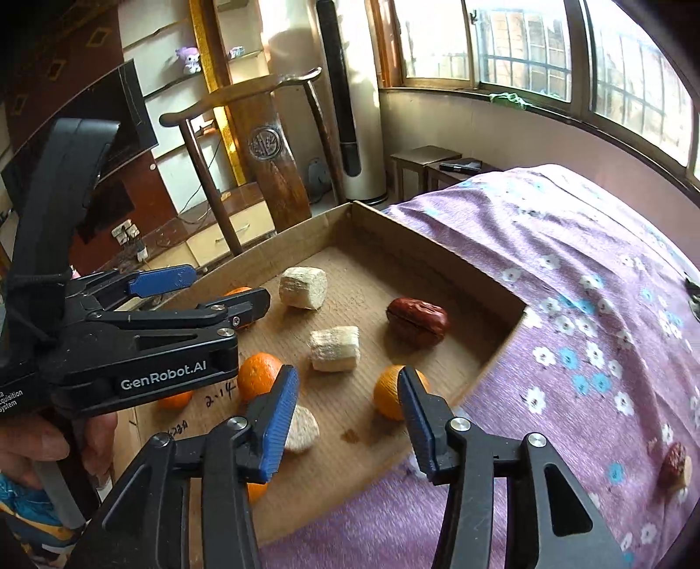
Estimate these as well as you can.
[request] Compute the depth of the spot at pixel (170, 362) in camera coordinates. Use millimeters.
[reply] 84
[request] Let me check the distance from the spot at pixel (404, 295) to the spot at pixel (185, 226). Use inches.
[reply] 66.9
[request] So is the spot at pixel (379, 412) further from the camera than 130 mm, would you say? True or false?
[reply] true
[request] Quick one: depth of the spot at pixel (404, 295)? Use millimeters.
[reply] 224
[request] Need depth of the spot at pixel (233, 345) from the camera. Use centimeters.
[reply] 10.0
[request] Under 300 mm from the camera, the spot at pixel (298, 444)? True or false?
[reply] true
